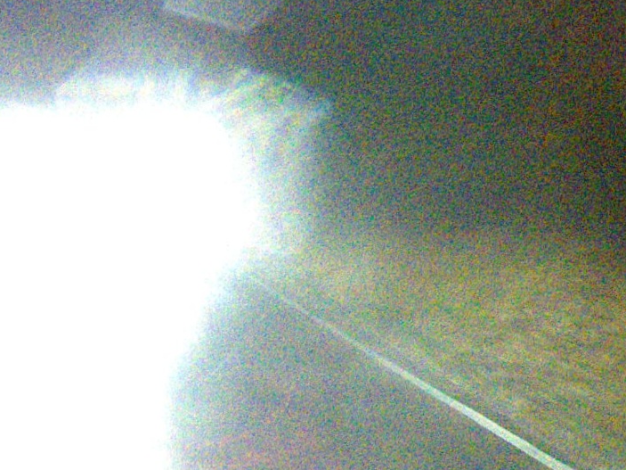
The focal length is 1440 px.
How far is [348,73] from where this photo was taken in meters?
44.3

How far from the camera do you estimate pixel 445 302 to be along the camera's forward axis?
21.8 metres

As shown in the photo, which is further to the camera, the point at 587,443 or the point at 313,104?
the point at 313,104

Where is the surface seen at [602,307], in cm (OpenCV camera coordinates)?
(318, 75, 1607)

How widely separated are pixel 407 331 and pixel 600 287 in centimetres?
271

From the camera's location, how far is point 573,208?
23.0m

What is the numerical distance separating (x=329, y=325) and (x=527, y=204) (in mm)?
6972

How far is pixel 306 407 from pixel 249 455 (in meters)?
2.72

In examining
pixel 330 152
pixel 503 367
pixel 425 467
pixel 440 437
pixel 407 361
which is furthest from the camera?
pixel 330 152

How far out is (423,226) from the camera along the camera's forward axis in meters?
31.4

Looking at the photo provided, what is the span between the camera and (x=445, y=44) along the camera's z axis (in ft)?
109

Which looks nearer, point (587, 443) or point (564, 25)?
point (587, 443)

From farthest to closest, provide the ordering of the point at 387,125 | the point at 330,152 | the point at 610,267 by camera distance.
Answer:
the point at 330,152 > the point at 387,125 > the point at 610,267

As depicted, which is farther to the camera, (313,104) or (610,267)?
(313,104)

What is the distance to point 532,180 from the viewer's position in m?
28.7

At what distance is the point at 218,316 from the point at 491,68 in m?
13.3

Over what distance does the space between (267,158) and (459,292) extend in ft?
191

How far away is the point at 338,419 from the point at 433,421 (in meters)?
0.71

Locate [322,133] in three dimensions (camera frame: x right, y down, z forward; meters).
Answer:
(0.38, -3.73, 55.61)

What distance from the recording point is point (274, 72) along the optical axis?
210 ft

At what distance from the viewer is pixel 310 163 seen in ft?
221

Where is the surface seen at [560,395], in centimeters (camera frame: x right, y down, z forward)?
(200, 124, 1187)

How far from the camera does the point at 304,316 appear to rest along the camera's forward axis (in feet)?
71.8
